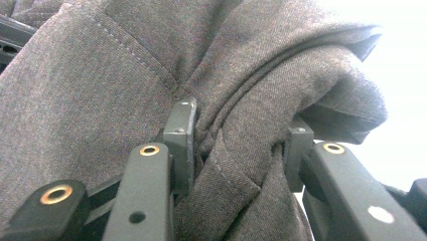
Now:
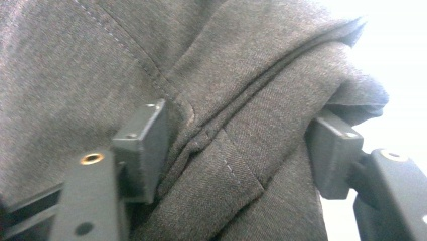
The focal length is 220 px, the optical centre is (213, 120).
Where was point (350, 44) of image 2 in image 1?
[364, 60]
